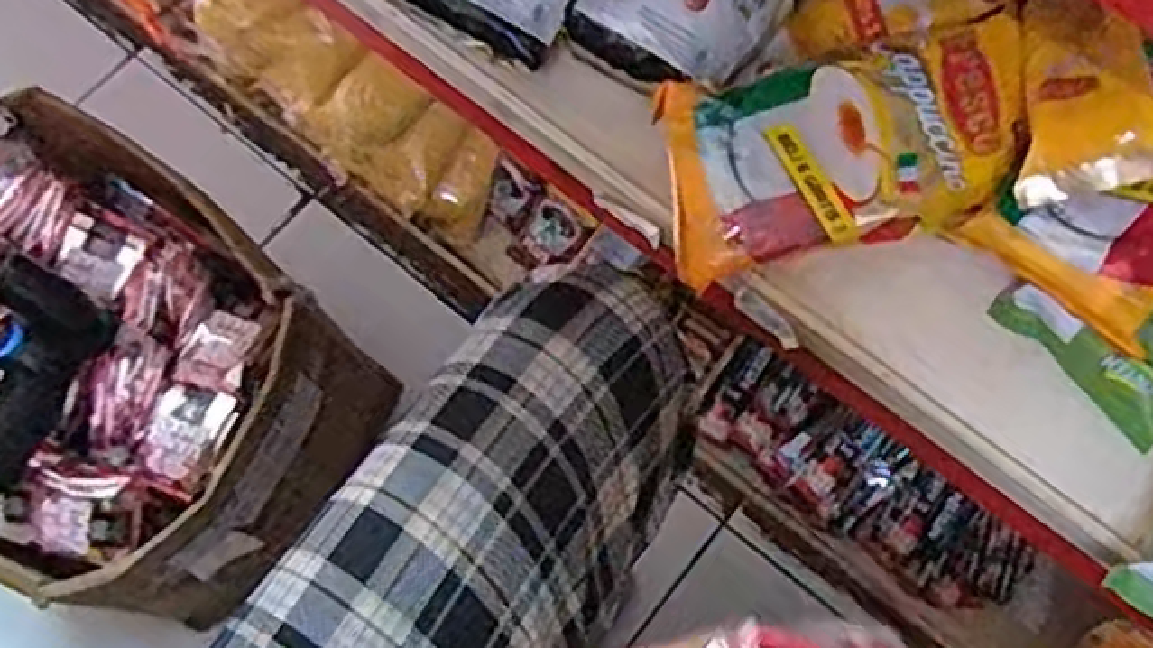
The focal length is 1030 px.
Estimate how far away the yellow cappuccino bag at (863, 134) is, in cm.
62.5
